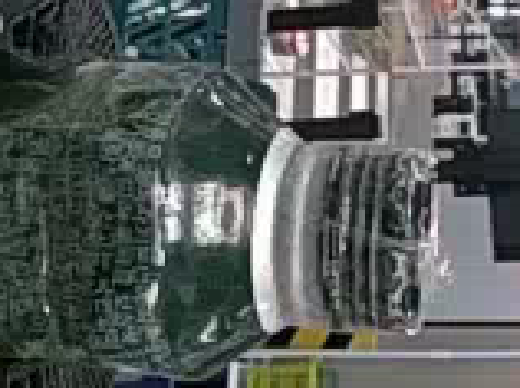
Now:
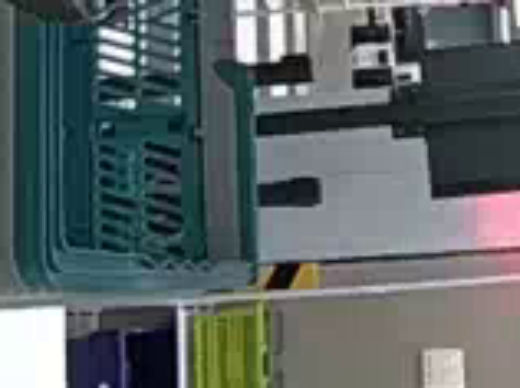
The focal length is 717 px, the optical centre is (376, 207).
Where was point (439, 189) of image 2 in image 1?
[502, 251]
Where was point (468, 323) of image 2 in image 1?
out of view
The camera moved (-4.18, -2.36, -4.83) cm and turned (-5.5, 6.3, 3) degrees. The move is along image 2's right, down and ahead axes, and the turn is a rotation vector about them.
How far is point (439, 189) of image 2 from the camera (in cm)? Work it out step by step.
In image 1: (502, 251)
Lens distortion: small
Without the rotation = (502, 251) rotated by (5.5, -6.3, -3) degrees = (422, 177)
Disparity in x = 422 - 439 = -17 px
Pixels from centre = 422 - 376 = 46 px
Depth = (focal length · move right - pixels from centre · move ahead) / disparity = (717 · (-4.18) - 46 · (-4.83)) / (-17) = (-2997.06 - (-222.18)) / (-17) = -2774.88 / (-17) = 163.2 cm
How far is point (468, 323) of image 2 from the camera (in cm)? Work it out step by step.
In image 1: out of view, so can't triangulate
Depth ≈ 219.3 cm
